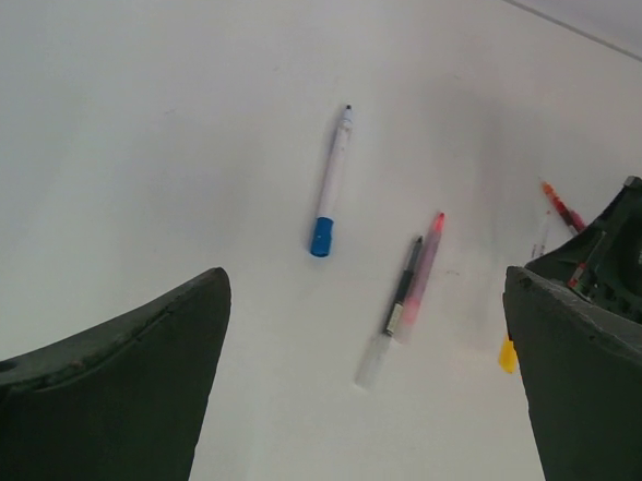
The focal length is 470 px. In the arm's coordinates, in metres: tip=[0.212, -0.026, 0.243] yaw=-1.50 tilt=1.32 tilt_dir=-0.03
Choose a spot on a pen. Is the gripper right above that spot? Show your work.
Pen: at (321, 243)
Where the gripper would land: (251, 367)
Gap right in the image: about 0.047 m
Gap up in the image: about 0.103 m
Image right, in the arm's axes = (cos(yaw), sin(yaw)) = (cos(-1.50), sin(-1.50)) = (0.071, -0.997)
Image up, in the arm's axes = (-sin(yaw), cos(yaw)) = (0.997, 0.071)
Move = gap right * image right + gap up * image up = 0.047 * (0.071, -0.997) + 0.103 * (0.997, 0.071) = (0.106, -0.040) m
Target = tip + move = (0.212, -0.026) + (0.106, -0.040) = (0.318, -0.066) m
Length of the move = sqrt(0.106^2 + (-0.040)^2) = 0.113 m
Lined up (within 0.02 m)? 0.113 >= 0.02, so no
